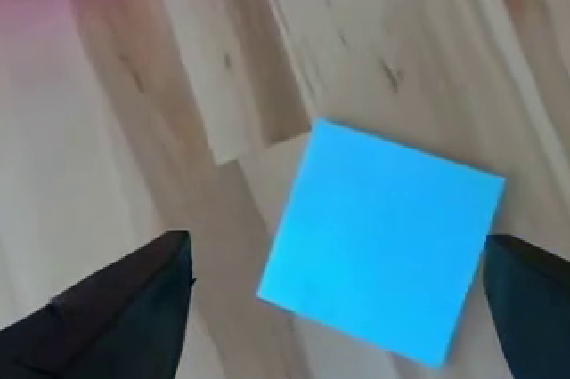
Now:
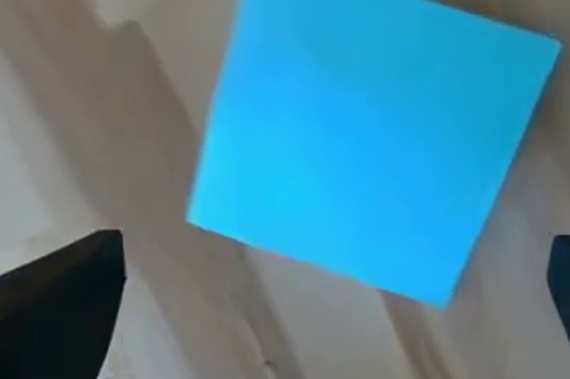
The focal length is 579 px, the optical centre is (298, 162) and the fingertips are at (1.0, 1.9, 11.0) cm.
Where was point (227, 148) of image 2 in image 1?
[290, 247]
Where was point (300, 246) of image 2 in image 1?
[335, 315]
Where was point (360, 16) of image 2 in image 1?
[380, 160]
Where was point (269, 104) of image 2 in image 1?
[321, 215]
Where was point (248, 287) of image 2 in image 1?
[294, 355]
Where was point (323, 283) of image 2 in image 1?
[349, 351]
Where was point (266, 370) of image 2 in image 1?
out of view
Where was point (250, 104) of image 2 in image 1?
[308, 217]
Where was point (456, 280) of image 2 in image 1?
[447, 349]
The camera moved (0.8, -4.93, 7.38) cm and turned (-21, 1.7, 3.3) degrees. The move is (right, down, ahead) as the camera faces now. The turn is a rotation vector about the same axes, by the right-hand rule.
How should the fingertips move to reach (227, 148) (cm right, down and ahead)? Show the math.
Match in image 1: (290, 247)
Lens distortion: small
With the camera's turn undone = (290, 247) rotated by (21, -1.7, -3.3) degrees = (271, 33)
Disparity in y = 33 - 148 = -115 px
Pixels from centre = 33 - 162 = -129 px
Depth = (focal length · move down - pixels from centre · move ahead) / disparity = (579 · (-4.93) - (-129) · 7.38) / (-115) = (-2854.47 - (-952.02)) / (-115) = -1902.45 / (-115) = 16.5 cm
Right of the camera = (x - centre x) · depth / focal length = (227 - 298) · 16.5 / 579 = -2.0 cm
Down from the camera = (y - centre y) · depth / focal length = (148 - 162) · 16.5 / 579 = -0.4 cm
From the fingertips = (right, down, depth) - fingertips = (-2.0, -0.4, 16.5) - (1.0, 1.9, 11.0) = (-3.0, -2.3, 5.5) cm
Is that point where the fingertips would close? no
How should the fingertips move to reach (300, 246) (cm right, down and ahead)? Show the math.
Match in image 1: (335, 315)
Lens distortion: small
With the camera's turn undone = (335, 315) rotated by (21, -1.7, -3.3) degrees = (319, 97)
Disparity in y = 97 - 246 = -149 px
Pixels from centre = 97 - 162 = -65 px
Depth = (focal length · move down - pixels from centre · move ahead) / disparity = (579 · (-4.93) - (-65) · 7.38) / (-149) = (-2854.47 - (-479.7)) / (-149) = -2374.77 / (-149) = 15.9 cm
Right of the camera = (x - centre x) · depth / focal length = (300 - 298) · 15.9 / 579 = 0.1 cm
Down from the camera = (y - centre y) · depth / focal length = (246 - 162) · 15.9 / 579 = 2.3 cm
From the fingertips = (right, down, depth) - fingertips = (0.1, 2.3, 15.9) - (1.0, 1.9, 11.0) = (-0.9, 0.4, 4.9) cm
Is that point where the fingertips would close? no
